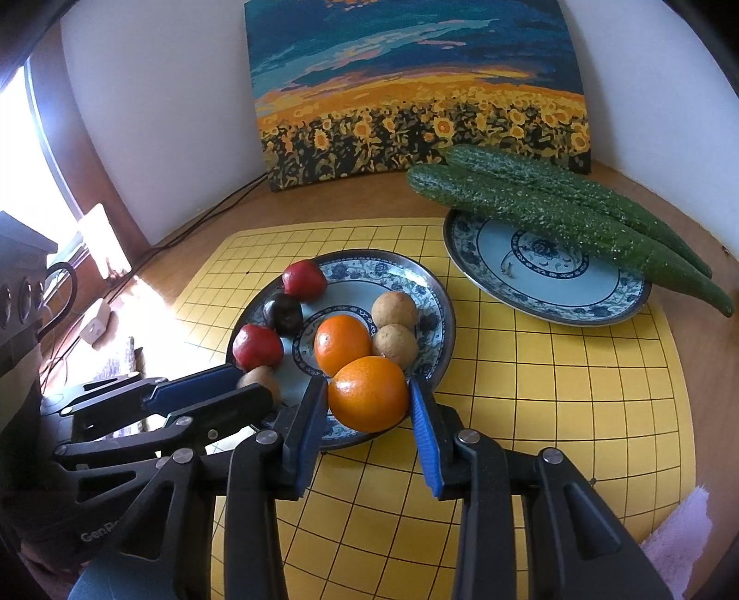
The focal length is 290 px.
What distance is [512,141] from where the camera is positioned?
0.294m

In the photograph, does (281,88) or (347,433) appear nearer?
(347,433)

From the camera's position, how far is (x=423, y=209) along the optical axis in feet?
0.900

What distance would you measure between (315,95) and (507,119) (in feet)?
0.879

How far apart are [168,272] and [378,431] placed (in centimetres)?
38.6

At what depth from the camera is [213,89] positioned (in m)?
0.329

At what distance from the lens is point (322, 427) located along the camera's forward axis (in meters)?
0.099

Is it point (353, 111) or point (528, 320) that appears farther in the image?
point (353, 111)

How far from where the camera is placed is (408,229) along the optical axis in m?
0.249

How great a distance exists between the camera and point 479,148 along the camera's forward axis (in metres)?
0.218

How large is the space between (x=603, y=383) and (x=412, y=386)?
0.382 ft

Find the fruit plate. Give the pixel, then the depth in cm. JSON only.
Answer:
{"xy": [434, 296], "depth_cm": 17.2}

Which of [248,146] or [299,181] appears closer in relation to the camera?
[299,181]

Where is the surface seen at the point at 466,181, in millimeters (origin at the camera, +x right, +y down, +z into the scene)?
(73, -97, 191)

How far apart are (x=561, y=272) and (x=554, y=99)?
28.8 centimetres

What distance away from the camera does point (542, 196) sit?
0.529ft

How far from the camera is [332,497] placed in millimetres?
117

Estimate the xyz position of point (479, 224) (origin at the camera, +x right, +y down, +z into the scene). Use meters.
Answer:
(0.093, -0.072, 0.221)

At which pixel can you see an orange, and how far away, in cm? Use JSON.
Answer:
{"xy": [368, 394], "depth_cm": 10.9}
